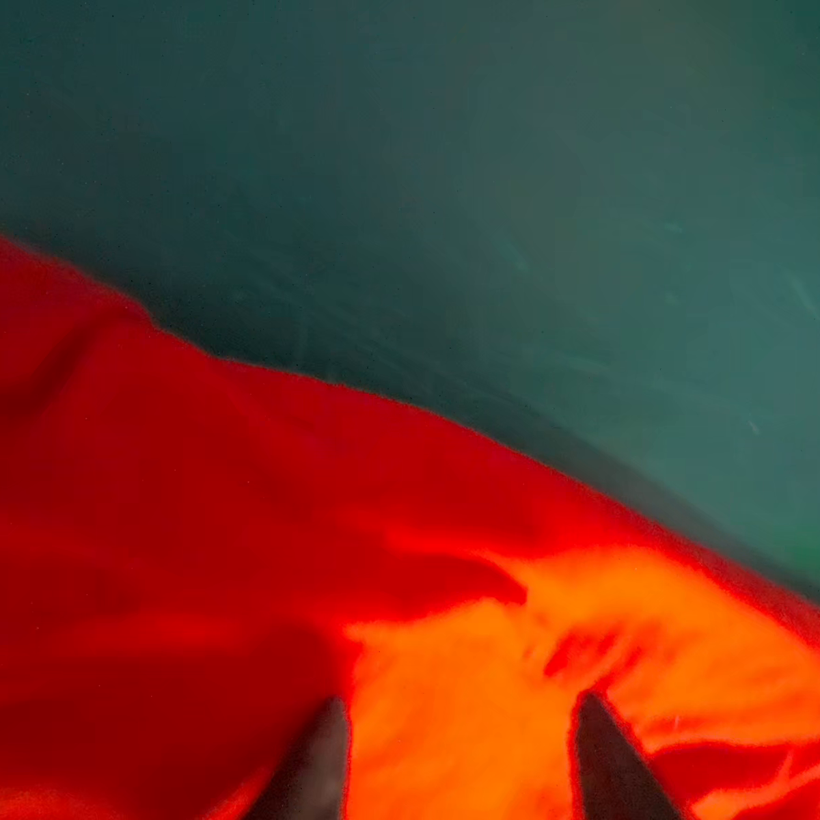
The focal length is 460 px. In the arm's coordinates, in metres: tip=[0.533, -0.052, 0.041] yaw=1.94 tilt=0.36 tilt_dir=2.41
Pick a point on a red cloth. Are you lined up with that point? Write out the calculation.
Red cloth: at (137, 542)
Where the gripper would land: (437, 633)
Gap right in the image ≈ -0.054 m
Gap up in the image ≈ 0.034 m
Image right, in the arm's axes = (cos(yaw), sin(yaw)) = (cos(1.94), sin(1.94)) = (-0.361, 0.933)
Image up, in the arm's axes = (-sin(yaw), cos(yaw)) = (-0.933, -0.361)
Move = gap right × image right + gap up × image up = -0.054 × (-0.361, 0.933) + 0.034 × (-0.933, -0.361) = (-0.012, -0.063) m
Target = tip + move = (0.533, -0.052) + (-0.012, -0.063) = (0.521, -0.115) m
Length of the move = √((-0.012)² + (-0.063)²) = 0.064 m
Lined up (within 0.02 m)? 0.064 ≥ 0.02, so no
